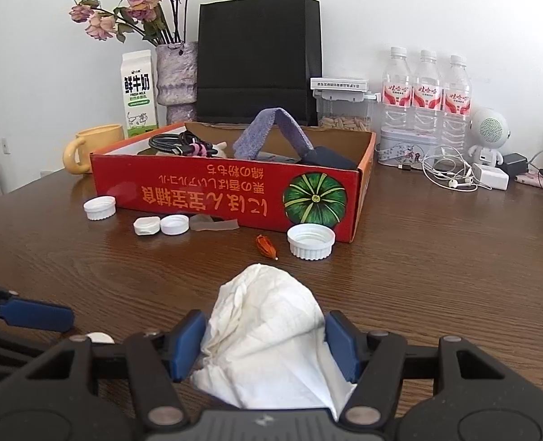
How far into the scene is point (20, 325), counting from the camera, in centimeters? ~16.4 centimeters.
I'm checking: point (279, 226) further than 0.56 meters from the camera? No.
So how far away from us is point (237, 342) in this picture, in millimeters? ~119 millimeters.
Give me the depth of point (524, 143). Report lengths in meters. ~0.551 meters.
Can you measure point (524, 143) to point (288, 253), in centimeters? ~61.7 centimeters.
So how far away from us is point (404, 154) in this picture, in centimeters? ~55.2 centimeters.
